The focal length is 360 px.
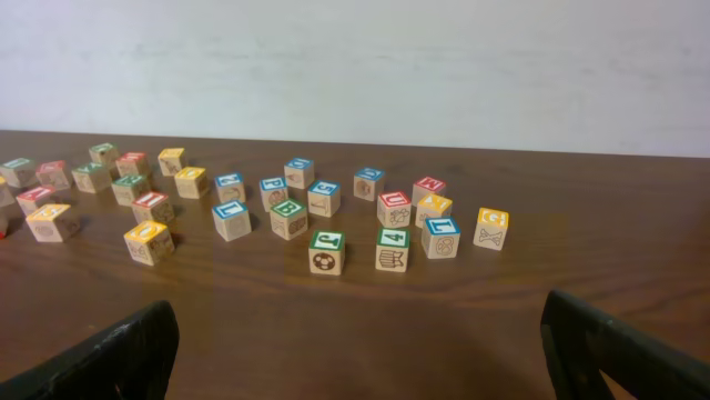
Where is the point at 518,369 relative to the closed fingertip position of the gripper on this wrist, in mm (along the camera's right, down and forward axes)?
(124, 92, 169)

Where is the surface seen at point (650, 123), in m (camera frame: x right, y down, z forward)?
(0.468, -0.116, 0.557)

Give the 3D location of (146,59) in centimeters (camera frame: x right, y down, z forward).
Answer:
(-33.6, -22.8, 58.7)

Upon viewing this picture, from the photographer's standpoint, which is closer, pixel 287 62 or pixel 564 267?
pixel 564 267

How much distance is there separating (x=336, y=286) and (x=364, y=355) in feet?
0.250

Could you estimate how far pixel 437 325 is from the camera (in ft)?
0.978

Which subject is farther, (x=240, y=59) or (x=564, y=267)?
(x=240, y=59)

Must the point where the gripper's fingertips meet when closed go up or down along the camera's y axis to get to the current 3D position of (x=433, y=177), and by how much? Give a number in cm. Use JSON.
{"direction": "up", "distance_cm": 6.5}

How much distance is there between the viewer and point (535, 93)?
553mm

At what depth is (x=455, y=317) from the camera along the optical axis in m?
0.305

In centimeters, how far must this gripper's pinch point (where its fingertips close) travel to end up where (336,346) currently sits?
20.3

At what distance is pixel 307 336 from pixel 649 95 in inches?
23.83

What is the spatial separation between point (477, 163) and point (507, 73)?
142 millimetres

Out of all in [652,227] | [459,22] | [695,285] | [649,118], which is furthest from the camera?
[649,118]

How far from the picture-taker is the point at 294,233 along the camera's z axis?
15.61 inches

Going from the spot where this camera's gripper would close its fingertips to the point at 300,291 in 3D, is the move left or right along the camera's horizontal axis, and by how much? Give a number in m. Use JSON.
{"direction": "left", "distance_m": 0.047}

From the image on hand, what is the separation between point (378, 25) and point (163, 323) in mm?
531

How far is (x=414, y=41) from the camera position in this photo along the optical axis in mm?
533

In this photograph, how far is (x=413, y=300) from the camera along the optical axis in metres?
0.321

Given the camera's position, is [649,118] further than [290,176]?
Yes

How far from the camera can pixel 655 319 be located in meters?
0.302

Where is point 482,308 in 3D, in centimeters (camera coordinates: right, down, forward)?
(11.4, 9.6, 31.3)

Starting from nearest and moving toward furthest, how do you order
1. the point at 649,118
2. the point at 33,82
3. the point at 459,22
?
1. the point at 459,22
2. the point at 649,118
3. the point at 33,82

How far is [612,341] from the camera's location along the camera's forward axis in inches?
2.71

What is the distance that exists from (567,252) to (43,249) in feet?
1.823

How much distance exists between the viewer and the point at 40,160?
567 millimetres

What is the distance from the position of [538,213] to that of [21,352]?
0.521 meters
